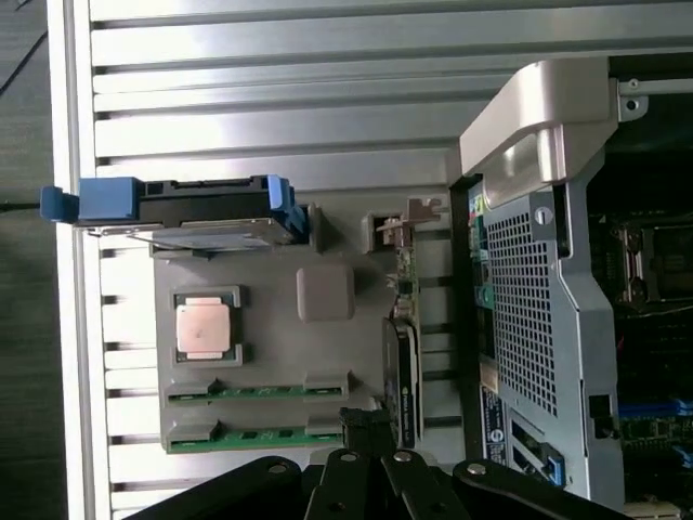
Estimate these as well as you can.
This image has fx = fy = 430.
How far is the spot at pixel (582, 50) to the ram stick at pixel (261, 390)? approx. 40.2 centimeters
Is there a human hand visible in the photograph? No, there is no human hand visible in the photograph.
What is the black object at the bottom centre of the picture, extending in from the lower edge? It is the robot's black gripper.
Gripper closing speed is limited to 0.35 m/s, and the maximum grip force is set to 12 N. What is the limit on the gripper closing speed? 0.35 m/s
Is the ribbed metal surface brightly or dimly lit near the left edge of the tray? The ribbed metal surface is brightly lit there.
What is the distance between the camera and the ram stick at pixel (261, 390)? approx. 34.1 centimeters
